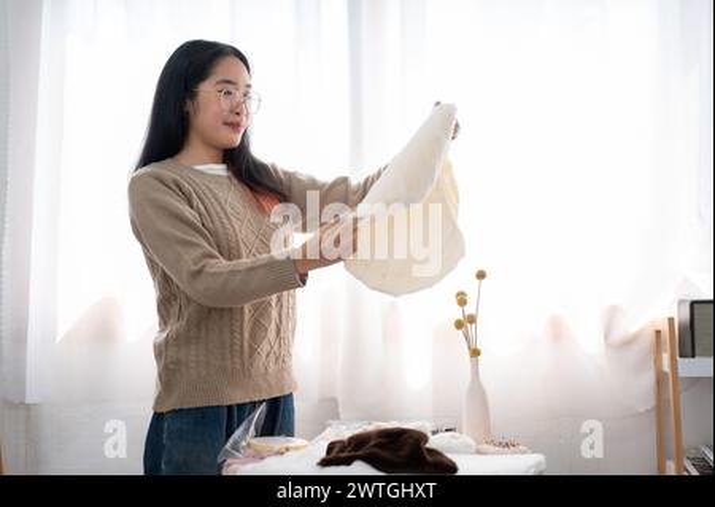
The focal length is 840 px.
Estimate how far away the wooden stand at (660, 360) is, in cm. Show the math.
Edges: (668, 316), (674, 472)
Real size ≈ 36.3 cm
Size in pixels = √((674 - 668)² + (472 - 316)²) = 156 px
Depth = focal length · real size / size in pixels = 840 · 36.3 / 156 = 195.5 cm
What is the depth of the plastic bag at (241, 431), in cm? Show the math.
Edges: (262, 402), (221, 467)
Real size ≈ 11.7 cm
Size in pixels = √((262 - 221)² + (467 - 402)²) = 77 px
Depth = focal length · real size / size in pixels = 840 · 11.7 / 77 = 127.6 cm
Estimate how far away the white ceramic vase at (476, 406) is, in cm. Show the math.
Edges: (478, 357), (478, 444)
Real size ≈ 18.5 cm
Size in pixels = 444 - 357 = 87 px
Depth = focal length · real size / size in pixels = 840 · 18.5 / 87 = 178.6 cm
